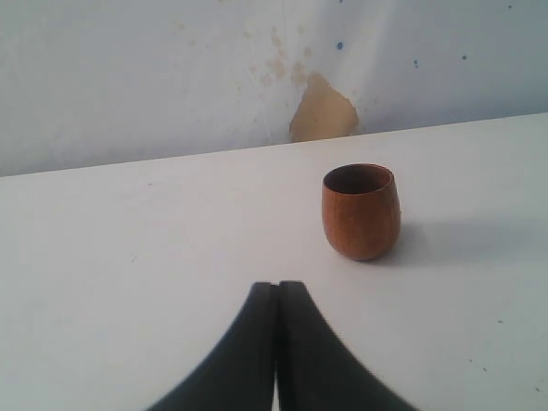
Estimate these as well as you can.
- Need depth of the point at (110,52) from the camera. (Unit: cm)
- 71.5 cm
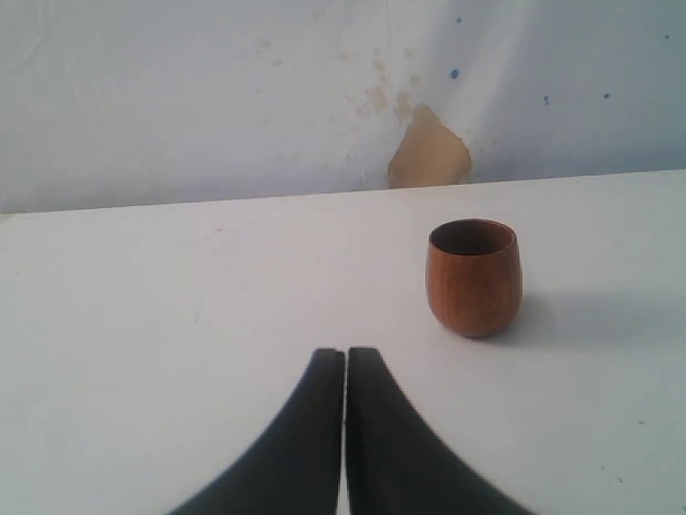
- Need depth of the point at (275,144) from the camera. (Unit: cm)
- 74.8 cm
